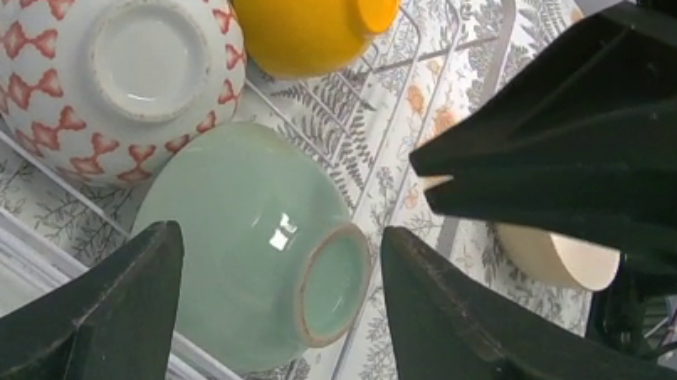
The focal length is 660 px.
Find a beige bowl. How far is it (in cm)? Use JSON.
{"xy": [551, 258], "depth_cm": 49.0}
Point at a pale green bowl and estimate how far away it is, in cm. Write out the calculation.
Location: (274, 253)
Edge pixels: (205, 135), (301, 351)
Size in pixels = sqrt((301 - 205)**2 + (351 - 135)**2) = 236 px
Actual size ~ 9.8 cm
Distance from the camera = focal length * actual size / size in pixels = 660 * 9.8 / 236 = 27.4 cm
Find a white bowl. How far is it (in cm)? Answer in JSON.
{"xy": [118, 59], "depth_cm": 25.5}
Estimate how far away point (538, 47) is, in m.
0.67
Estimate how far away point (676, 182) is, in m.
0.18
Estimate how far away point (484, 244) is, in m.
0.53
